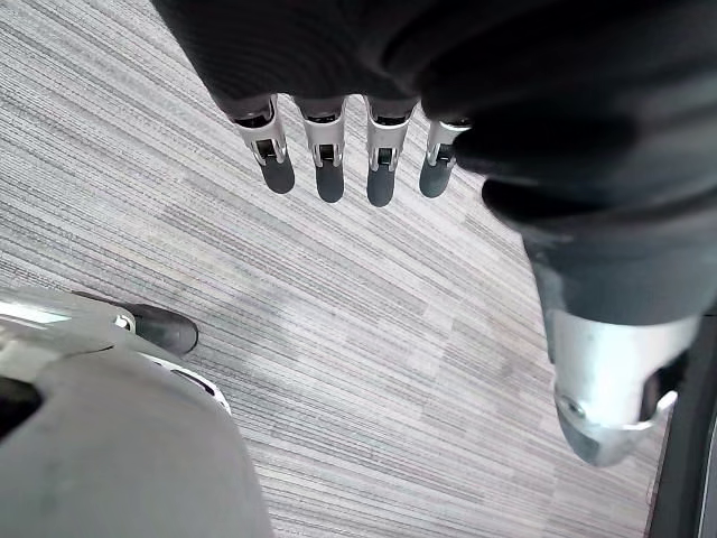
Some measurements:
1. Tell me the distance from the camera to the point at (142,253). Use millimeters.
490
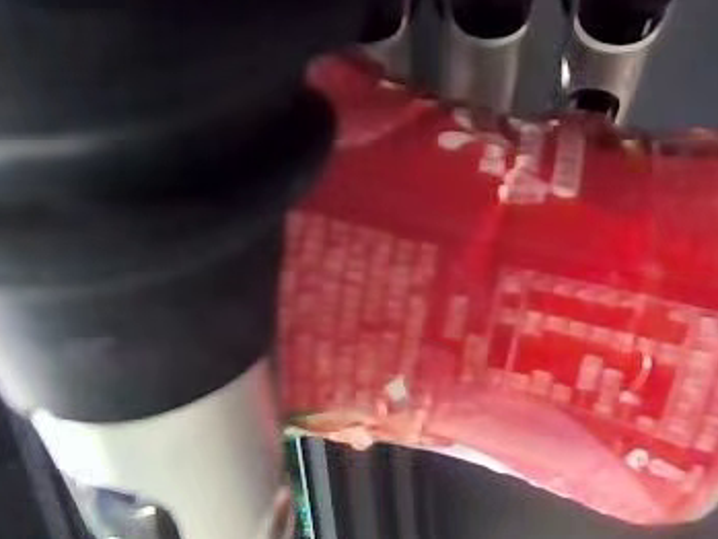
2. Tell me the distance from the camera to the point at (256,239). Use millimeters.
64
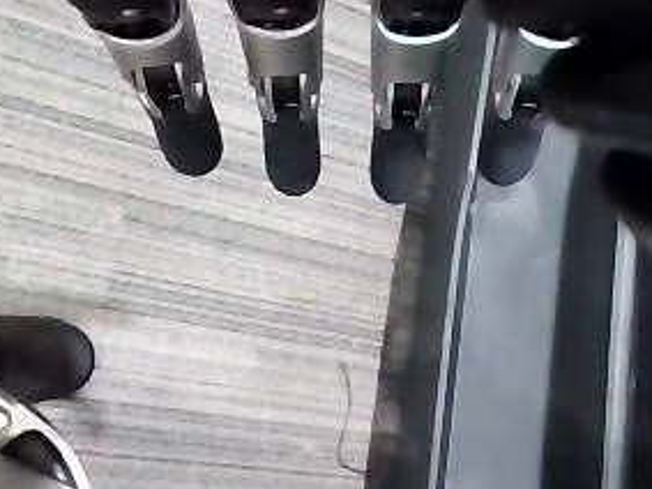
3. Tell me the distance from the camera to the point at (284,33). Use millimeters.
139
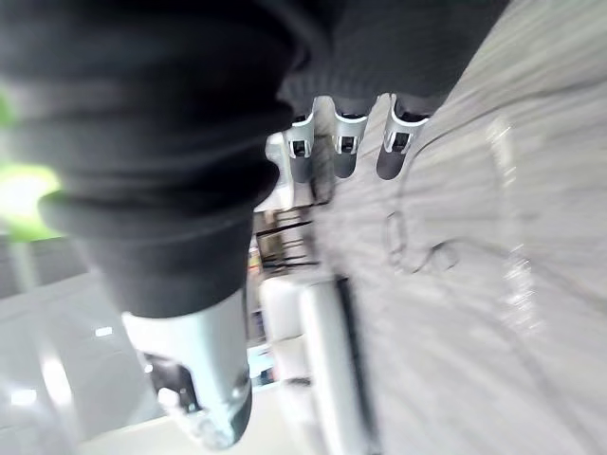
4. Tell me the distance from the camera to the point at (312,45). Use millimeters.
77
